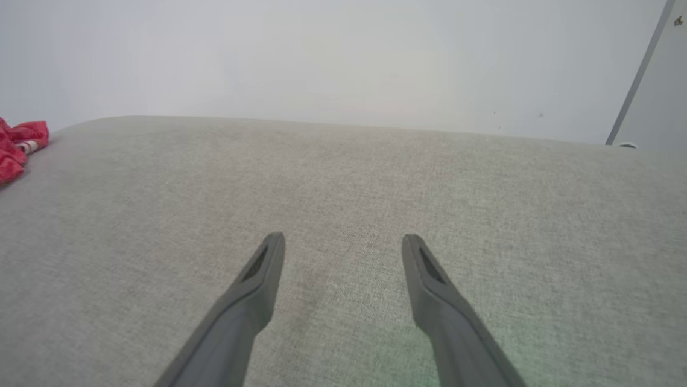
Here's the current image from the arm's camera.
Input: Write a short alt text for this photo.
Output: Open gripper over a grey fabric surface
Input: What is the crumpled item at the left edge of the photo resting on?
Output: It is resting on the grey, fabric-like surface.
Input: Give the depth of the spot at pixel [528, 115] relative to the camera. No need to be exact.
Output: 46cm
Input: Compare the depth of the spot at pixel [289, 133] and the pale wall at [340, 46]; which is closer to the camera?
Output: the spot at pixel [289, 133]
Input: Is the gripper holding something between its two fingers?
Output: No, the gripper is empty.
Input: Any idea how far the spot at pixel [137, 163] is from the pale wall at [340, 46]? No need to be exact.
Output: 36cm
